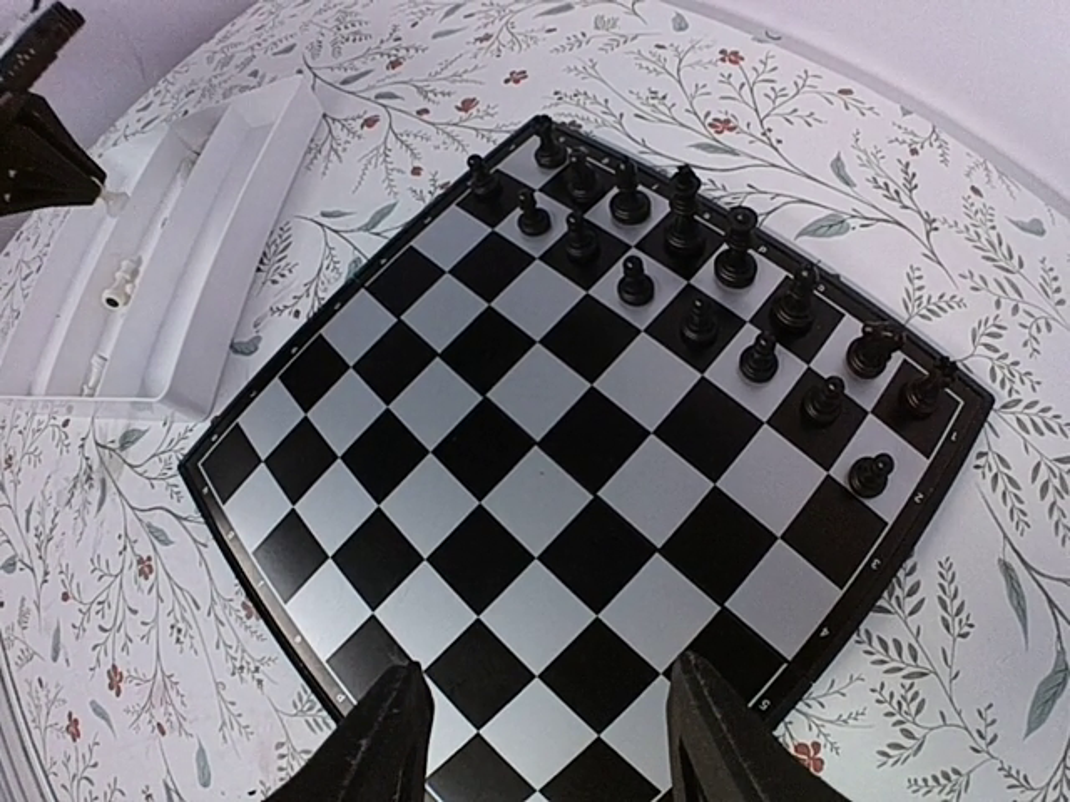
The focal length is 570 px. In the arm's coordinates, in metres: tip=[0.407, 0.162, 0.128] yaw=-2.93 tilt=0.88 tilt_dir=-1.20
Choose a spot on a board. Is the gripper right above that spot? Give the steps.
Board: pixel (485, 477)
Spot straight below the gripper: (601, 661)
Error right in the image ≈ -0.042 m
Error up in the image ≈ 0.072 m
Image right, in the arm's axes = (cos(yaw), sin(yaw)) = (cos(-2.93), sin(-2.93)) = (-0.978, -0.210)
Image up, in the arm's axes = (-sin(yaw), cos(yaw)) = (0.210, -0.978)
Move = error right × image right + error up × image up = -0.042 × (-0.978, -0.210) + 0.072 × (0.210, -0.978) = (0.056, -0.062) m
Goal = tip + move = (0.407, 0.162) + (0.056, -0.062) = (0.463, 0.100) m
Length of the move = √(0.056² + (-0.062)²) = 0.084 m
Lined up (within 0.02 m)? 0.084 ≥ 0.02, so no
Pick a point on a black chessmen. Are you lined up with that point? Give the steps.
Black chessmen: pixel (733, 266)
Spot straight below the gripper: (601, 661)
Error right in the image ≈ 0.067 m
Error up in the image ≈ 0.149 m
Image right, in the arm's axes = (cos(yaw), sin(yaw)) = (cos(-2.93), sin(-2.93)) = (-0.978, -0.210)
Image up, in the arm's axes = (-sin(yaw), cos(yaw)) = (0.210, -0.978)
Move = error right × image right + error up × image up = 0.067 × (-0.978, -0.210) + 0.149 × (0.210, -0.978) = (-0.034, -0.160) m
Goal = tip + move = (0.407, 0.162) + (-0.034, -0.160) = (0.373, 0.002) m
Length of the move = √((-0.034)² + (-0.160)²) = 0.164 m
Lined up (within 0.02 m)? 0.164 ≥ 0.02, so no
